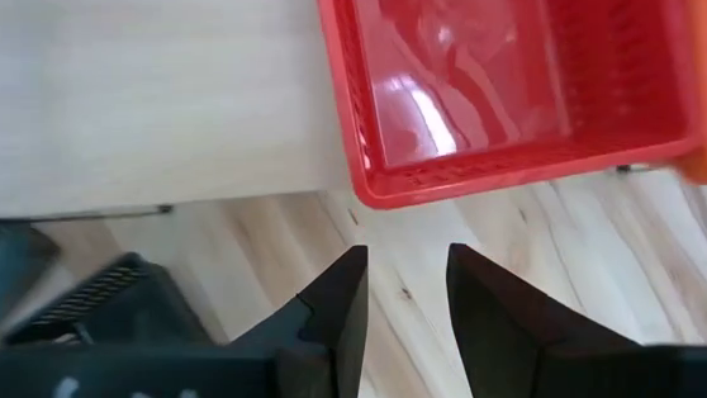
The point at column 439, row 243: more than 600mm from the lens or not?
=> Nope.
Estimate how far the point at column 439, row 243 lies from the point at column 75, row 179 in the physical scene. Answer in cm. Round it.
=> 26cm.
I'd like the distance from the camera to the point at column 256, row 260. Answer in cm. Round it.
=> 35cm.
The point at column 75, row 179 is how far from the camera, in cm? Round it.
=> 20cm.
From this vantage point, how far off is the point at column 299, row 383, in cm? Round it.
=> 4cm.
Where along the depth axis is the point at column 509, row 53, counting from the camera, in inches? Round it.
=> 8in.
